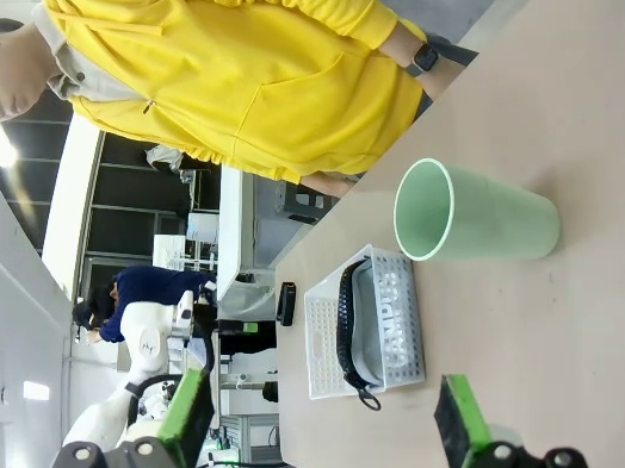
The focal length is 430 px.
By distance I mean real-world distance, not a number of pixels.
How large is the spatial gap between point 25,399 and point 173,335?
3380mm

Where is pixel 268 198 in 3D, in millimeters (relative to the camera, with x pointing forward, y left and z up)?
(2881, 290, 240)

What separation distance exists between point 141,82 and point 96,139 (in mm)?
5290

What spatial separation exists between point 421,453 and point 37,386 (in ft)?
14.261

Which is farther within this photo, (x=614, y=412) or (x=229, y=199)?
(x=229, y=199)

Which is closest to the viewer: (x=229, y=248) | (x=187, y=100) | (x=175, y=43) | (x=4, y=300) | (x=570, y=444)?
(x=570, y=444)

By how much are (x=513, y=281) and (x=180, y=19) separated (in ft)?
1.921

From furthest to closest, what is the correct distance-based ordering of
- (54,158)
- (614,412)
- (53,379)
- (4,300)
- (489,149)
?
(54,158) > (53,379) > (4,300) > (489,149) > (614,412)

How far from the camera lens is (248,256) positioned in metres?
2.052

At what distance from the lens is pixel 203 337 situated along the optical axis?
1.032 meters

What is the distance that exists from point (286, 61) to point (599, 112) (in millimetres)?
472

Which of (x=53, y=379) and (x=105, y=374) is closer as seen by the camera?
(x=53, y=379)

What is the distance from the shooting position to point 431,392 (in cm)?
55.8

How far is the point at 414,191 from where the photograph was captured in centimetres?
39.1

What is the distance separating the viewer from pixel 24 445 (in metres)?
2.882

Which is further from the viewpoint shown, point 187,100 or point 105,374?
point 105,374

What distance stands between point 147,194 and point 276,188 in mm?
3434

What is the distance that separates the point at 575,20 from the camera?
36.3 cm

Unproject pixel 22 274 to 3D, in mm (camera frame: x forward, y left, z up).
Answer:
(3410, 2715, -358)

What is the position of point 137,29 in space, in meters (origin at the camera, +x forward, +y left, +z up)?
(0.578, 0.265, 0.318)

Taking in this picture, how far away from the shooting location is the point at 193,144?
81.5 cm

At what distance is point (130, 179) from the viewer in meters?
5.604

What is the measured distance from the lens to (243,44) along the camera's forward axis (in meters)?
0.628
